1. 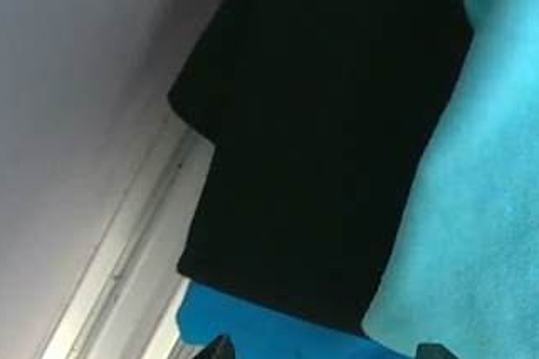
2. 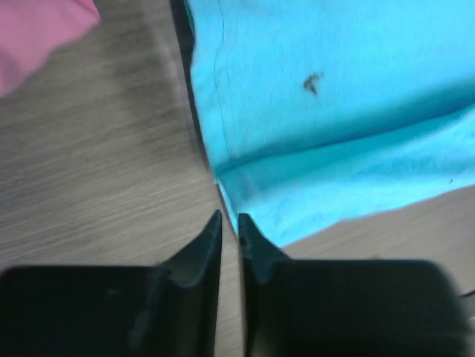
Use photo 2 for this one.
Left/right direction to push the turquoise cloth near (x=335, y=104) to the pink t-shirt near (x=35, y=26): left.
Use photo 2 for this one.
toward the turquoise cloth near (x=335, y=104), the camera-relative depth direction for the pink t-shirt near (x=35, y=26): farther
